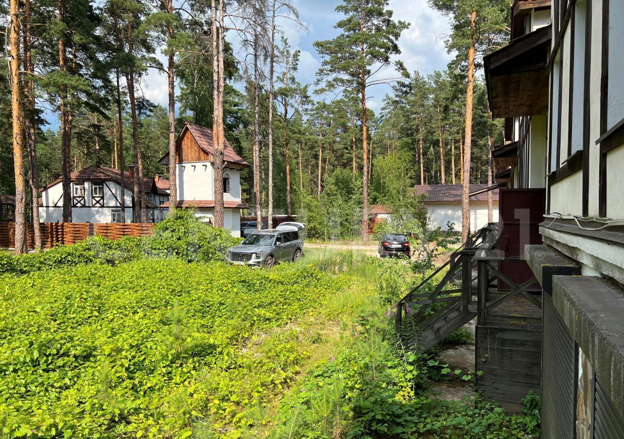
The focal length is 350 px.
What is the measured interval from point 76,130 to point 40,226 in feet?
38.9

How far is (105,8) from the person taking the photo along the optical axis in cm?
2369

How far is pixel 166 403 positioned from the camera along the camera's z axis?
4.88 meters

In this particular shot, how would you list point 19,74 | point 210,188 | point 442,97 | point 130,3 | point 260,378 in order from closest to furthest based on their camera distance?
point 260,378 < point 19,74 < point 130,3 < point 210,188 < point 442,97

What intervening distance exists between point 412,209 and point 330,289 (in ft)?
54.3

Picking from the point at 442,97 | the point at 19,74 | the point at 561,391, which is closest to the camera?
the point at 561,391

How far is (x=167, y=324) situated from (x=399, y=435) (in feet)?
17.3

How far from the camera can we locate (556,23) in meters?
4.11

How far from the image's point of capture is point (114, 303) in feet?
27.9

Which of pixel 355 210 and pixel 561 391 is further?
pixel 355 210

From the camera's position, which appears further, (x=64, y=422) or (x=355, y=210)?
(x=355, y=210)

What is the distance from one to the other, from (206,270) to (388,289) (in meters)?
6.65

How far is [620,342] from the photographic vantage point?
1012mm

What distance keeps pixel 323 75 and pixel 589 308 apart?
28588mm

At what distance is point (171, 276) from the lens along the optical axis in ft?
37.8

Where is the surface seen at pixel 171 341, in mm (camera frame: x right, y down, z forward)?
(-2504, 2182, 6285)

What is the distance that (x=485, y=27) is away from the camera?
17.7 meters

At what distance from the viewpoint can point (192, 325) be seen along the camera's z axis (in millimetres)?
7457

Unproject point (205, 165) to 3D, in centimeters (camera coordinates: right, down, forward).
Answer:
(-879, -445, 2903)

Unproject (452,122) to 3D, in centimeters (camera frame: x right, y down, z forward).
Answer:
(1793, -1244, 4500)

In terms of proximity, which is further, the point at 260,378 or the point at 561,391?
the point at 260,378

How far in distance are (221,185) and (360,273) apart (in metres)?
9.58

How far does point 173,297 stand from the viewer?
9.48 metres
